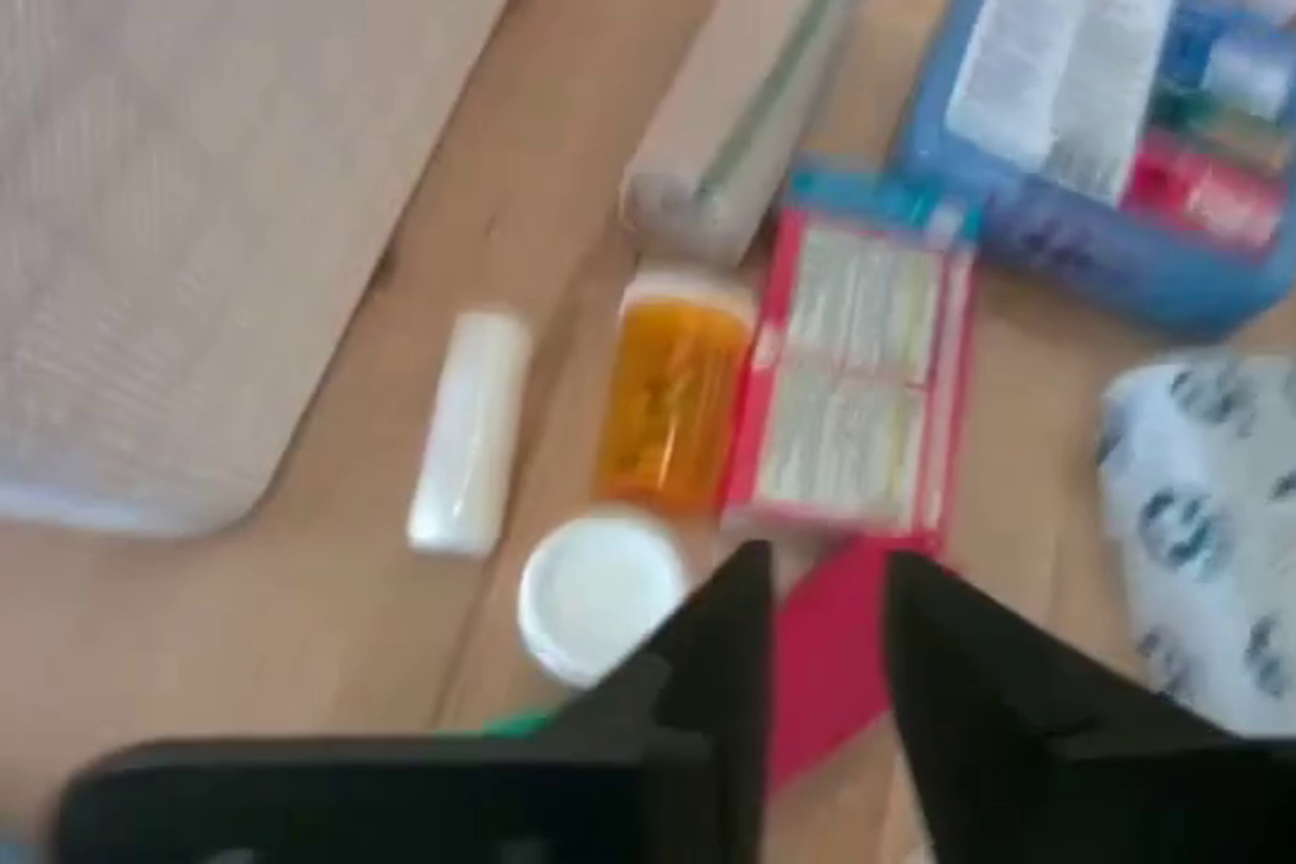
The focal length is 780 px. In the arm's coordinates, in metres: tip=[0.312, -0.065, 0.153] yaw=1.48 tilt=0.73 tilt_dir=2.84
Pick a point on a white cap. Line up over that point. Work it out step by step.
White cap: at (601, 596)
Going straight down, the gripper lands at: (703, 667)
Offset right in the image ≈ -0.034 m
Offset up in the image ≈ 0.013 m
Image right, in the arm's axes = (cos(yaw), sin(yaw)) = (cos(1.48), sin(1.48)) = (0.091, 0.996)
Image up, in the arm's axes = (-sin(yaw), cos(yaw)) = (-0.996, 0.091)
Move = offset right × image right + offset up × image up = -0.034 × (0.091, 0.996) + 0.013 × (-0.996, 0.091) = (-0.016, -0.033) m
New position = tip + move = (0.312, -0.065) + (-0.016, -0.033) = (0.296, -0.098) m
Length of the move = √((-0.016)² + (-0.033)²) = 0.037 m
Lined up to begin with (within 0.02 m)? 0.037 ≥ 0.02, so no
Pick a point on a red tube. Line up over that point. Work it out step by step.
Red tube: at (824, 685)
Going straight down, the gripper lands at: (703, 667)
Offset right in the image ≈ 0.032 m
Offset up in the image ≈ -0.007 m
Image right, in the arm's axes = (cos(yaw), sin(yaw)) = (cos(1.48), sin(1.48)) = (0.091, 0.996)
Image up, in the arm's axes = (-sin(yaw), cos(yaw)) = (-0.996, 0.091)
Move = offset right × image right + offset up × image up = 0.032 × (0.091, 0.996) + (-0.007) × (-0.996, 0.091) = (0.010, 0.031) m
New position = tip + move = (0.312, -0.065) + (0.010, 0.031) = (0.322, -0.034) m
Length of the move = √(0.010² + 0.031²) = 0.033 m
Lined up to begin with (within 0.02 m)? 0.033 ≥ 0.02, so no
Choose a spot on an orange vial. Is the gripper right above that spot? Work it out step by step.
Orange vial: at (675, 387)
Going straight down, the gripper lands at: (703, 667)
Offset right in the image ≈ -0.015 m
Offset up in the image ≈ 0.088 m
Image right, in the arm's axes = (cos(yaw), sin(yaw)) = (cos(1.48), sin(1.48)) = (0.091, 0.996)
Image up, in the arm's axes = (-sin(yaw), cos(yaw)) = (-0.996, 0.091)
Move = offset right × image right + offset up × image up = -0.015 × (0.091, 0.996) + 0.088 × (-0.996, 0.091) = (-0.089, -0.007) m
New position = tip + move = (0.312, -0.065) + (-0.089, -0.007) = (0.223, -0.072) m
Length of the move = √((-0.089)² + (-0.007)²) = 0.089 m
Lined up (within 0.02 m)? 0.089 ≥ 0.02, so no
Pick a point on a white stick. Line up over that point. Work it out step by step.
White stick: at (469, 433)
Going straight down, the gripper lands at: (703, 667)
Offset right in the image ≈ -0.081 m
Offset up in the image ≈ 0.071 m
Image right, in the arm's axes = (cos(yaw), sin(yaw)) = (cos(1.48), sin(1.48)) = (0.091, 0.996)
Image up, in the arm's axes = (-sin(yaw), cos(yaw)) = (-0.996, 0.091)
Move = offset right × image right + offset up × image up = -0.081 × (0.091, 0.996) + 0.071 × (-0.996, 0.091) = (-0.078, -0.074) m
New position = tip + move = (0.312, -0.065) + (-0.078, -0.074) = (0.234, -0.139) m
Length of the move = √((-0.078)² + (-0.074)²) = 0.108 m
Lined up to begin with (within 0.02 m)? 0.108 ≥ 0.02, so no
